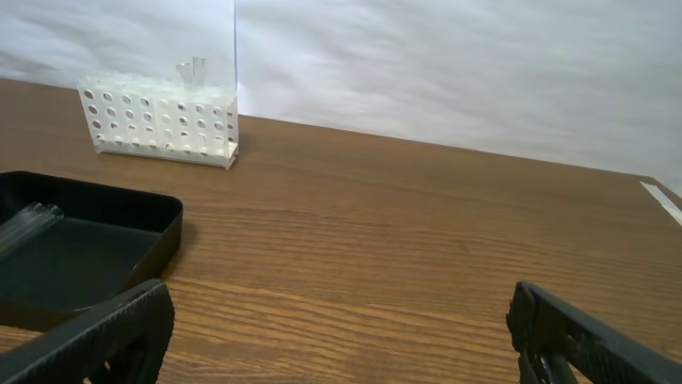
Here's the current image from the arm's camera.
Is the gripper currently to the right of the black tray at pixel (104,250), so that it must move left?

yes

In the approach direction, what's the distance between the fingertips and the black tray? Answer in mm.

181 millimetres

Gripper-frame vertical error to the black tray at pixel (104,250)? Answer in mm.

122 millimetres down

